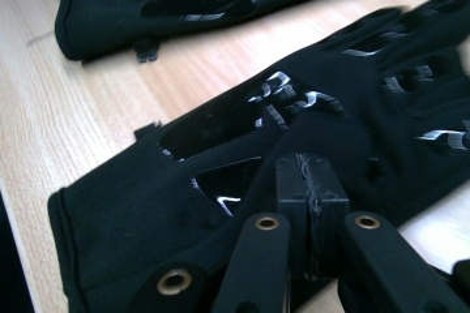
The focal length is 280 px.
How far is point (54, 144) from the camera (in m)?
0.140
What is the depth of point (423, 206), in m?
0.099
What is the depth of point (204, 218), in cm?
9.4
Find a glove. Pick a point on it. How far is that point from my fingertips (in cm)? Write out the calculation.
Where the fingertips would meet: pixel (298, 172), depth ≈ 11.2 cm
Glove: pixel (370, 101), depth ≈ 10.7 cm
Ahead = object depth − fingertip depth = 10.7 − 11.2 = -0.5 cm
Right of the fingertips ≈ 2.7 cm
Down from the fingertips ≈ -2.7 cm
Straight-line distance = √(ahead² + right² + down²) = √((-0.5)² + 2.7² + (-2.7)²) = 3.9 cm
